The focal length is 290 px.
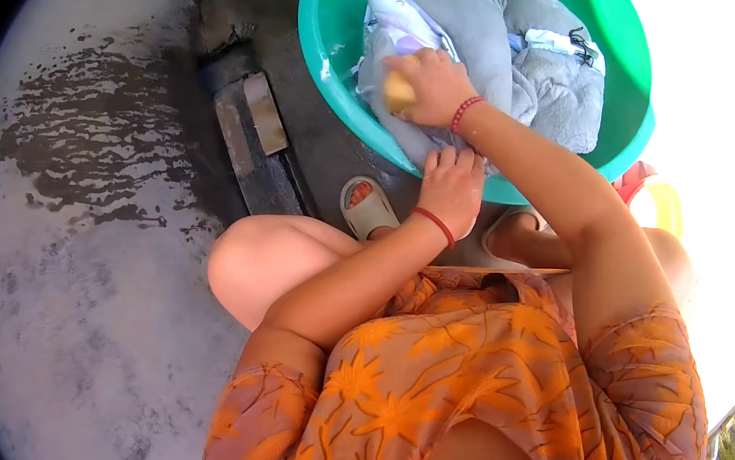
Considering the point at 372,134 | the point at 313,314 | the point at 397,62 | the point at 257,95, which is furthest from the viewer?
the point at 257,95

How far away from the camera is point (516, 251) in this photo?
54.1cm

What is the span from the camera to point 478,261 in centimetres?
71.2

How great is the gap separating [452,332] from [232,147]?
0.72m

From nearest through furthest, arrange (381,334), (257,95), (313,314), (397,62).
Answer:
(381,334) < (313,314) < (397,62) < (257,95)

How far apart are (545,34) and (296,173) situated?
664mm

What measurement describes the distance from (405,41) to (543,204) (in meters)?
0.34

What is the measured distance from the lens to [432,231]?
332 mm

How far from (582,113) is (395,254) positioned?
42.8 centimetres

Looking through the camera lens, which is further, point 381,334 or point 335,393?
point 381,334

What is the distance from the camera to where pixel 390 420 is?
15.4cm

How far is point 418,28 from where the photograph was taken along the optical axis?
0.43m

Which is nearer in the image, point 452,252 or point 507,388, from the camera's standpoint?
point 507,388

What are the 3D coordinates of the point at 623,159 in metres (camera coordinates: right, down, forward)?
(0.471, -0.145, 0.369)

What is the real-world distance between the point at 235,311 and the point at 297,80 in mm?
579

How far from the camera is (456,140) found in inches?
16.45

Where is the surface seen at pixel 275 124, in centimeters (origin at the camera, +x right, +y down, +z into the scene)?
(-23.1, -25.9, 65.6)

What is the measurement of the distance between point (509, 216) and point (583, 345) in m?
0.47

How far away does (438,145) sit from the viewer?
433 mm

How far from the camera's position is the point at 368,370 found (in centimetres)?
19.9

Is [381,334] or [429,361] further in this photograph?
[381,334]

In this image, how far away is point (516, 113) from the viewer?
418mm

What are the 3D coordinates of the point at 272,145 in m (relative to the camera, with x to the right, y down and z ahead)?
(-0.235, -0.209, 0.663)
